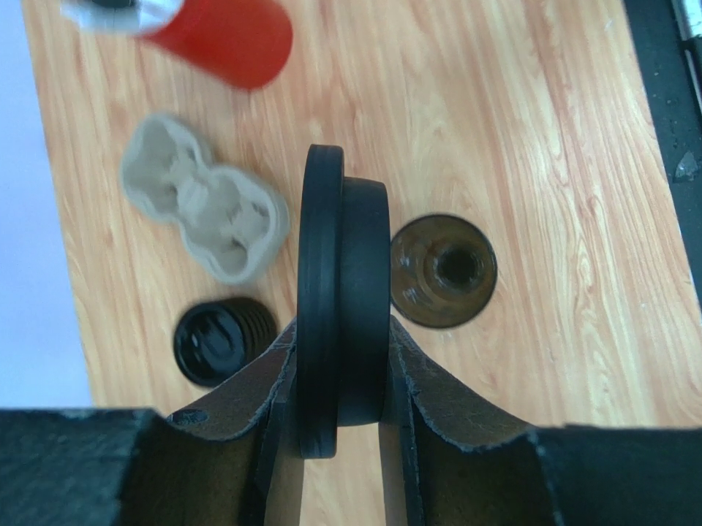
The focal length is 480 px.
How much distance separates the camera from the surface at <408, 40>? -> The depth is 46.4 centimetres.
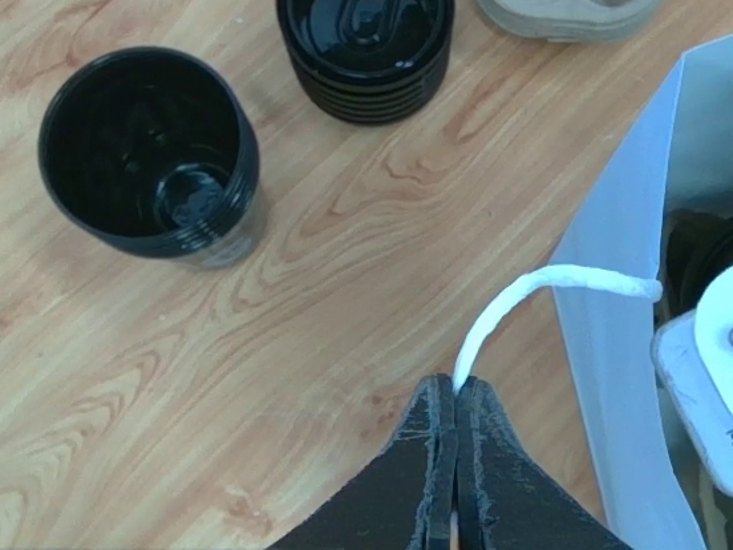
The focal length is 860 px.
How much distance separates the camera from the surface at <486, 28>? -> The depth is 51.6 centimetres.
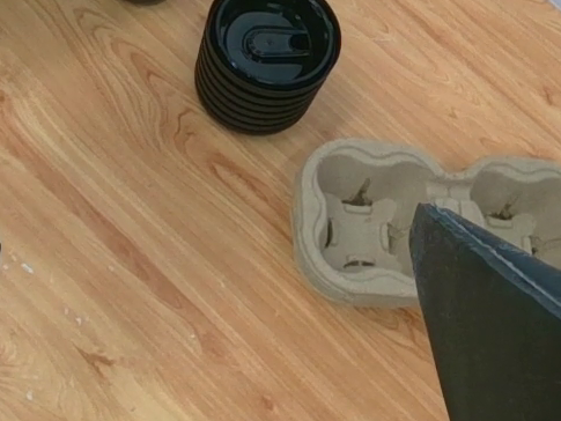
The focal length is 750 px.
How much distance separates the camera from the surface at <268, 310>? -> The depth is 51.3 centimetres.
